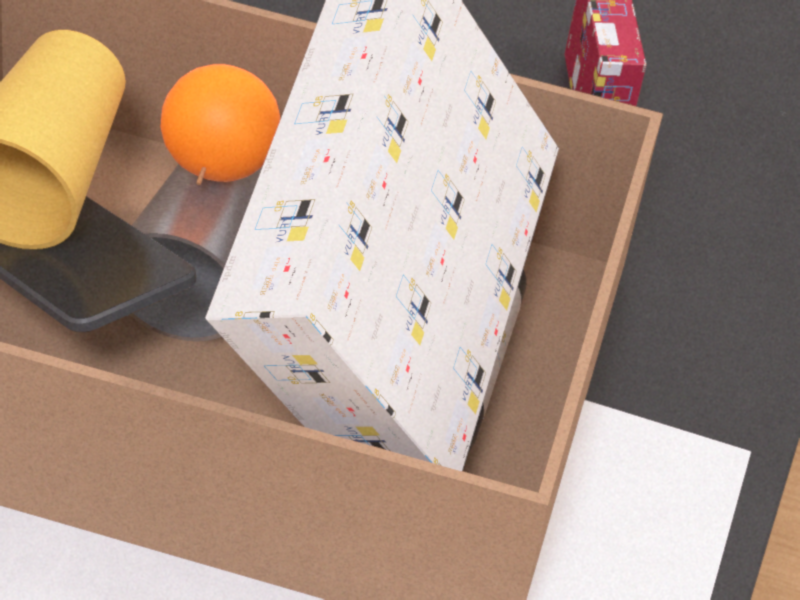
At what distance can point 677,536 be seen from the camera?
1.215 meters

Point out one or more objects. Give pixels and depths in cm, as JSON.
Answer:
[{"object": "phone", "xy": [96, 271], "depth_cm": 117.8}]

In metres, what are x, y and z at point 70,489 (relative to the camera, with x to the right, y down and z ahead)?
(-0.168, 0.097, 1.154)

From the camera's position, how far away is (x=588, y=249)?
135.0 cm

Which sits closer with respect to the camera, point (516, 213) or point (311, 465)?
point (311, 465)

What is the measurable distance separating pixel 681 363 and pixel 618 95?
18.9 centimetres

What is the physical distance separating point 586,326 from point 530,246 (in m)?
0.070

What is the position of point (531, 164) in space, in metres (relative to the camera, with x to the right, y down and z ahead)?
(0.071, -0.073, 1.216)

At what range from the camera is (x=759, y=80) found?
149.6cm

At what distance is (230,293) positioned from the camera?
106.0 centimetres

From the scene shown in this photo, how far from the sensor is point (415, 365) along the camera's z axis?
43.60 inches

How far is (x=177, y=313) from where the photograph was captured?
4.193 feet

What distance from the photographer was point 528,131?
3.985 ft

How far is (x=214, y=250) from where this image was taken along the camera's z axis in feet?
3.997

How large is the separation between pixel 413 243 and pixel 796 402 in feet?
0.989

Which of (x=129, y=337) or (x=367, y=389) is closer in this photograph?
(x=367, y=389)

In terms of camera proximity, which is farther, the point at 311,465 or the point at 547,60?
the point at 547,60

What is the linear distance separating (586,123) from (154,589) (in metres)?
0.363
